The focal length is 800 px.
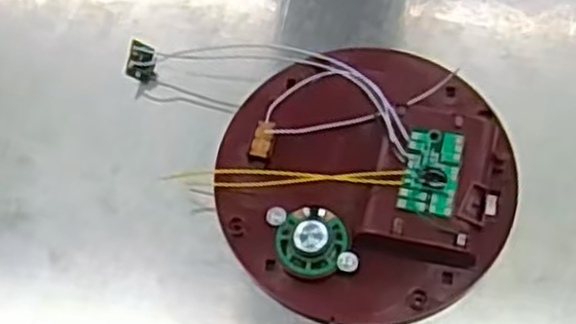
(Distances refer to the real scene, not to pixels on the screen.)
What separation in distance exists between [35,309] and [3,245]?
3.2cm

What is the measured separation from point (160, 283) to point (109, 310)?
22 millimetres

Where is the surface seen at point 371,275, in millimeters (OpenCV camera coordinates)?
(33, 44, 312)

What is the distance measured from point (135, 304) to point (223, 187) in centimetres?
5.9

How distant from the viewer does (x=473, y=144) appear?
317mm

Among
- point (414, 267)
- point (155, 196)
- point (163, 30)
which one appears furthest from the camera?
point (163, 30)

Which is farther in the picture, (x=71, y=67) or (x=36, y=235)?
(x=71, y=67)

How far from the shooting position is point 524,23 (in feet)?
1.195

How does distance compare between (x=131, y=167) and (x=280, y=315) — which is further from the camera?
(x=131, y=167)

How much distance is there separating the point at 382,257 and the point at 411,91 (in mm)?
74

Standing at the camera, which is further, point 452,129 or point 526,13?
point 526,13

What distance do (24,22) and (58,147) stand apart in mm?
73

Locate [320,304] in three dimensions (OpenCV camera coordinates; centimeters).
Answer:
(1.3, 5.6, 31.2)

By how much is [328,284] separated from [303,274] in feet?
0.035

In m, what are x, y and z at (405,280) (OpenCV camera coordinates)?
(0.046, 0.046, 0.309)

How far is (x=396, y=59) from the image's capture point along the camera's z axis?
1.169 ft

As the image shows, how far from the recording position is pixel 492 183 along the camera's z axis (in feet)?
1.060

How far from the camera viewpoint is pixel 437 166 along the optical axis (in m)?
0.311

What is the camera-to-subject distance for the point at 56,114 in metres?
0.360

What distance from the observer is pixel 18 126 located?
35.8cm

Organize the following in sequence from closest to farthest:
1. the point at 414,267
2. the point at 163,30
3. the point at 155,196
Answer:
the point at 414,267 → the point at 155,196 → the point at 163,30

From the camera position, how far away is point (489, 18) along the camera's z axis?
0.366 m

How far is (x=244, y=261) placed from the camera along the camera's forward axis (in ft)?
1.051
